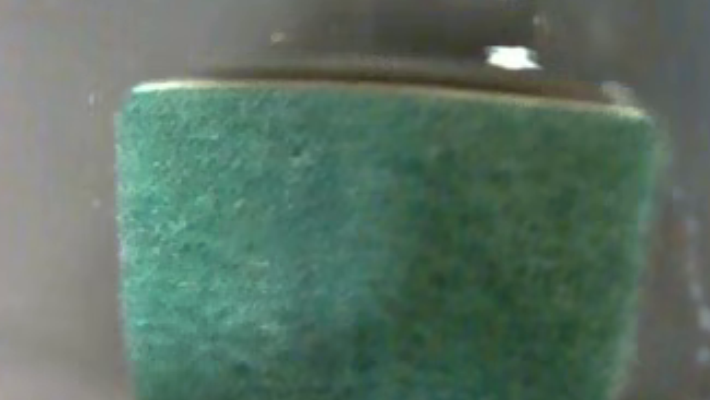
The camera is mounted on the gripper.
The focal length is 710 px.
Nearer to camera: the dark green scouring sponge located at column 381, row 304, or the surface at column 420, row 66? The dark green scouring sponge located at column 381, row 304
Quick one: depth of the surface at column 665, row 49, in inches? 3.7 in
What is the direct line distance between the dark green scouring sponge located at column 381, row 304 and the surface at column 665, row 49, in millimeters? 53 mm
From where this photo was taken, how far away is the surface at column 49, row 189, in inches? 4.2 in
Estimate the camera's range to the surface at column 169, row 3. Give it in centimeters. 9.9 cm
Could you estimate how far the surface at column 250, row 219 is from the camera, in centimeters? 7.5 cm
